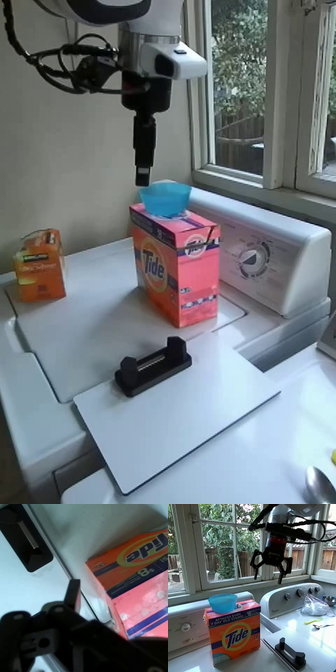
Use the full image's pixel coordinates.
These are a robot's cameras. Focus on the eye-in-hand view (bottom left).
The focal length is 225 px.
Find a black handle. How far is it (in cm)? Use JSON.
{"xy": [22, 537], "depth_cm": 44.7}
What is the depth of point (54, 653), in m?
0.116
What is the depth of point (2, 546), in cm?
45.7
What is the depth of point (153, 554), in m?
0.373
